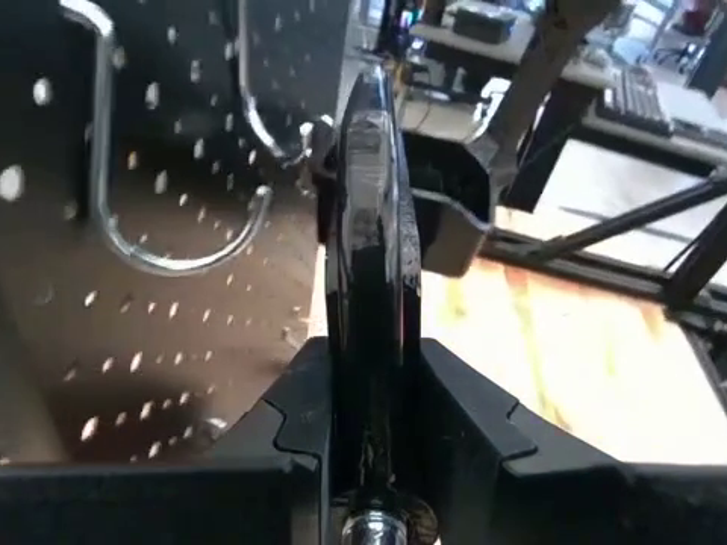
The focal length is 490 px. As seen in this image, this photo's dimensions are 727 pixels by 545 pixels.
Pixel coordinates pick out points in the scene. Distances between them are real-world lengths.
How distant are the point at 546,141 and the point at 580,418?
0.777m

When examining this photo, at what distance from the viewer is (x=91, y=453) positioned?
5.73 inches

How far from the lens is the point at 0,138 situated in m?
0.094

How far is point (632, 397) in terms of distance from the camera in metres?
0.600

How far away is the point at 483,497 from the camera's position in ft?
0.207

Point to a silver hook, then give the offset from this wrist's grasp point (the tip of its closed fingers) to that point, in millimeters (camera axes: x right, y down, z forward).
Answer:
(165,265), offset (-71, -22, 51)

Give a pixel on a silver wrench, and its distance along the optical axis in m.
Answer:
[365,212], 0.082 m

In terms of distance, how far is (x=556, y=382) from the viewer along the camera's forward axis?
1.934 ft

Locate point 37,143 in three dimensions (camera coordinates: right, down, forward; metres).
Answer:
(-0.071, -0.028, 0.102)

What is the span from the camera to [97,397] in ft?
0.469

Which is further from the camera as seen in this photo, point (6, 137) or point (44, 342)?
point (44, 342)

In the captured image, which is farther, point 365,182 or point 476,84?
point 476,84

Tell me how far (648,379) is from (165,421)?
2.054 feet

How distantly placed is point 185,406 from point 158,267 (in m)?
0.078

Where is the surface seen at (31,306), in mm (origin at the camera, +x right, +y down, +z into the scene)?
(-78, 8, 111)

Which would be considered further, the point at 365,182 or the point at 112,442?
the point at 112,442

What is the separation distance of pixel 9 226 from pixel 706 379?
30.58 inches

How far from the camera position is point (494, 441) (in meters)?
0.062

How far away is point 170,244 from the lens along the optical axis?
164 mm
